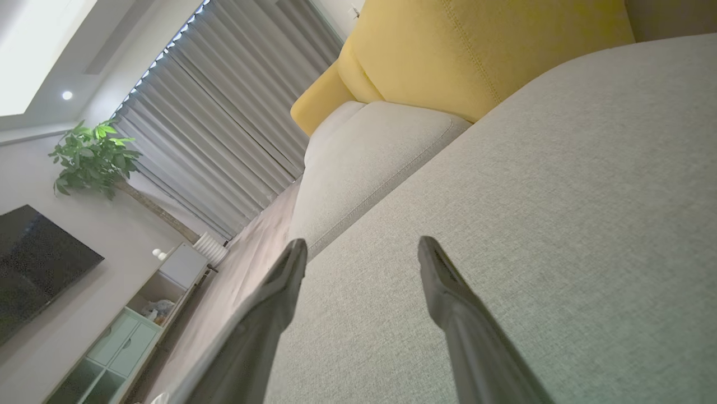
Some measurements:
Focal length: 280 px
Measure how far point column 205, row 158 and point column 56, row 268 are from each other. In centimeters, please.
roughly 197.4 centimeters
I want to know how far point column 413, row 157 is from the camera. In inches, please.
About 23.4 inches.
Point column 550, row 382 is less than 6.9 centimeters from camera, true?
no
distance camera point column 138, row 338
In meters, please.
About 1.966 meters from the camera.
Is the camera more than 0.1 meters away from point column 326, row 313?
yes
